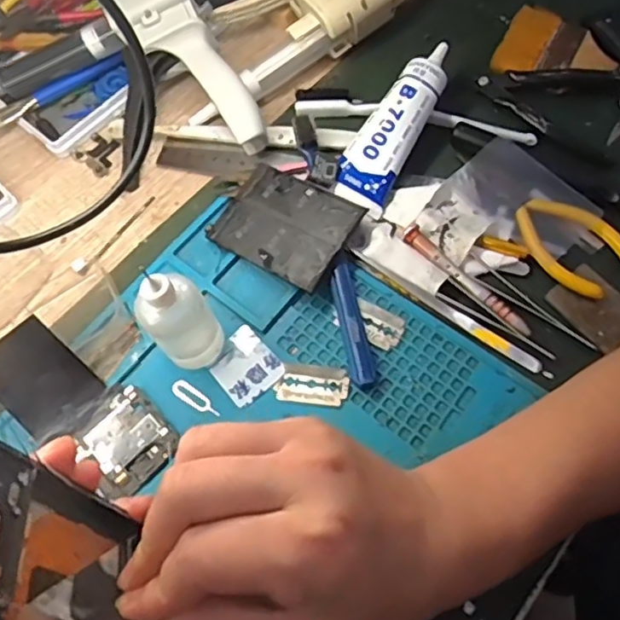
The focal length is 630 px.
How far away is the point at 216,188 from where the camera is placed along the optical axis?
428 mm

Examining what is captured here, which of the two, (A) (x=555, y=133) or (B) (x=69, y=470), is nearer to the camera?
(B) (x=69, y=470)

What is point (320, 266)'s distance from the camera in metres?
0.375

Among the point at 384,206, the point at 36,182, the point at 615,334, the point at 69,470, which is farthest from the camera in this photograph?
the point at 36,182

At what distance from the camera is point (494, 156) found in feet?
1.327

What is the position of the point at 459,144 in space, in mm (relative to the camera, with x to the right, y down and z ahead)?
(103, -114, 418)

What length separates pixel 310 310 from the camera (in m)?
0.387

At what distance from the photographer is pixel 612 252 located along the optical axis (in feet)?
1.234

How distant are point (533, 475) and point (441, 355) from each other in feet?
0.360

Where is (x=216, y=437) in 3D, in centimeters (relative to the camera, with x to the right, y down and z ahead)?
(-3.4, 4.7, 24.3)

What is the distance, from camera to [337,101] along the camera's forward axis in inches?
17.15

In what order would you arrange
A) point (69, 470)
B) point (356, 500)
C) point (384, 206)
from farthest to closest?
point (384, 206) > point (69, 470) > point (356, 500)

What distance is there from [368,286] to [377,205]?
5.4 centimetres

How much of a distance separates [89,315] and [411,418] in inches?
8.07

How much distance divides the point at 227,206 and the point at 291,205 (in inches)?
1.77

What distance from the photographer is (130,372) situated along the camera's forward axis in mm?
379

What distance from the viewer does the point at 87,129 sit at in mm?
456

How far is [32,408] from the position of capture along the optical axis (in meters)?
0.364

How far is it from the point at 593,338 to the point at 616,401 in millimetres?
87

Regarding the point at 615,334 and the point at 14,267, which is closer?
the point at 615,334

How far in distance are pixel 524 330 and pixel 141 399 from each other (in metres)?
0.223

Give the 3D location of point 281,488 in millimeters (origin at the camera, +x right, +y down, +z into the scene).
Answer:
(-10, 60, 224)

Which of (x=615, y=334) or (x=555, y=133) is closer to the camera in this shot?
(x=615, y=334)
